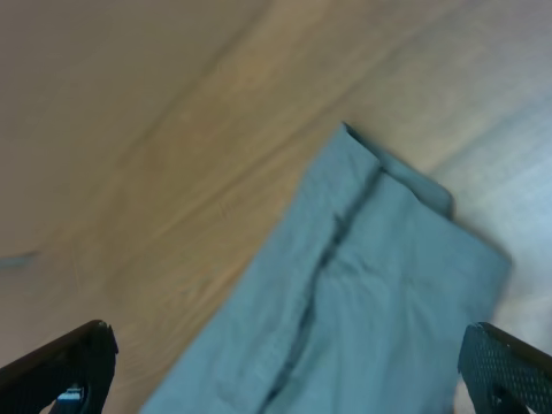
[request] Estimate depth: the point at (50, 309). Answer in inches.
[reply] 30.7 inches
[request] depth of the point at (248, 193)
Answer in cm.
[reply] 41.2 centimeters
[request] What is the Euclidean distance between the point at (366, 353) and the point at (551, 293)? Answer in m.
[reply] 0.134 meters
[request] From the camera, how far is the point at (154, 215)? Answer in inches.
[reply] 21.2 inches
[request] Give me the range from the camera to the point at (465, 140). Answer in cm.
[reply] 26.7 centimeters
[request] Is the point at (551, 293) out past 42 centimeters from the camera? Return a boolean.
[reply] False
